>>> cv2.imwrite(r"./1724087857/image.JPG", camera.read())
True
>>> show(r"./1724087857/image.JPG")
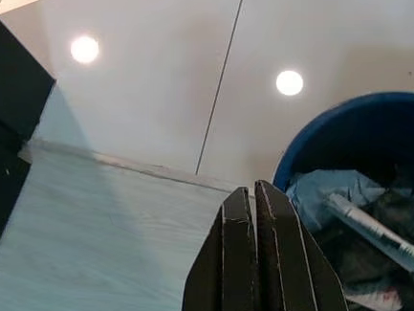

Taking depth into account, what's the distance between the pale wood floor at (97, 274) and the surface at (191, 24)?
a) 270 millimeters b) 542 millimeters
b) 542 millimeters
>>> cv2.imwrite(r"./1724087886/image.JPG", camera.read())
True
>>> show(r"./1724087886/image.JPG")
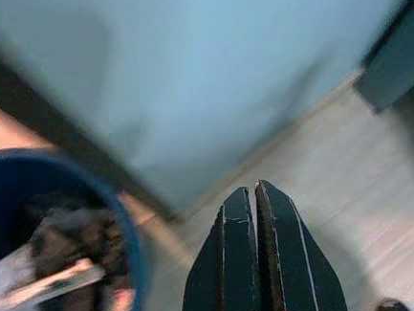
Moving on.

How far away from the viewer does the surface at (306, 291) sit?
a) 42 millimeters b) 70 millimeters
b) 70 millimeters
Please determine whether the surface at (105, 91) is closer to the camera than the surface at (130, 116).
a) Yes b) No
a) Yes
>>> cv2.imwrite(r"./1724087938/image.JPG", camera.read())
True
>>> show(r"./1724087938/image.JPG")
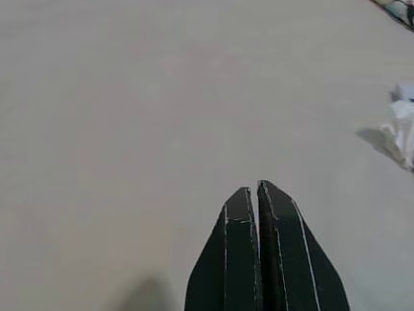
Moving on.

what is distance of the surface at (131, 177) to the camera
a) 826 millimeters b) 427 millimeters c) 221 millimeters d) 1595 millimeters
c) 221 millimeters
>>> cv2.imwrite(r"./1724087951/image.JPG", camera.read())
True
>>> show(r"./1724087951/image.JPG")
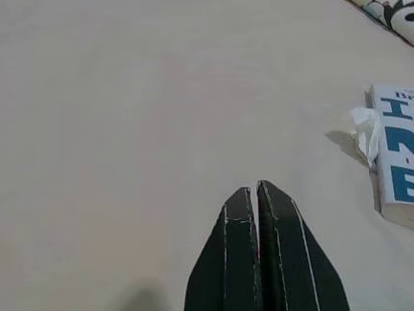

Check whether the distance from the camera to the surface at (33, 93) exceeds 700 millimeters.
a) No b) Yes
a) No
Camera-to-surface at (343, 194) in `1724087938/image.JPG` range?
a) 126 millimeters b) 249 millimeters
b) 249 millimeters
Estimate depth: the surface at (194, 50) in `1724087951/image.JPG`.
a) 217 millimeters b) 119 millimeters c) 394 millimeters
c) 394 millimeters
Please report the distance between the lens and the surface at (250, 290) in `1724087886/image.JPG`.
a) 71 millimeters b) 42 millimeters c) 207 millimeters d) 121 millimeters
a) 71 millimeters
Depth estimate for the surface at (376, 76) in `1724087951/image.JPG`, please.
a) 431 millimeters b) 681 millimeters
a) 431 millimeters
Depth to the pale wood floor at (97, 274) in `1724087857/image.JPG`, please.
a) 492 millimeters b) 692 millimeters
b) 692 millimeters
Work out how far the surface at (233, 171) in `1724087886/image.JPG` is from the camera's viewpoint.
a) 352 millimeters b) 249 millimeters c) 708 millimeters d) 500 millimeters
c) 708 millimeters
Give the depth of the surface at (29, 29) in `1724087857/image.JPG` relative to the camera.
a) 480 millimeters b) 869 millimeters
b) 869 millimeters
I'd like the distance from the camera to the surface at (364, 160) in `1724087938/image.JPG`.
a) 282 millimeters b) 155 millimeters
a) 282 millimeters
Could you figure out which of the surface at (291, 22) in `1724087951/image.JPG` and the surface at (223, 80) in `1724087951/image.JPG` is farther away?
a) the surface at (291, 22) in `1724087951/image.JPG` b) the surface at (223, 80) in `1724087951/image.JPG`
a) the surface at (291, 22) in `1724087951/image.JPG`
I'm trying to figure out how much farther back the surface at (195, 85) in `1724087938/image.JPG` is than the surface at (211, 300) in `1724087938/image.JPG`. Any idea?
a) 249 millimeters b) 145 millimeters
a) 249 millimeters
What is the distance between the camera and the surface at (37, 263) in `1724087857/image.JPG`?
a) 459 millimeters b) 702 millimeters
b) 702 millimeters
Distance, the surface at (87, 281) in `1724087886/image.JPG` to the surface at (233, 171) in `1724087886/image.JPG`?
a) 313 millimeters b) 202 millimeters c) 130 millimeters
a) 313 millimeters
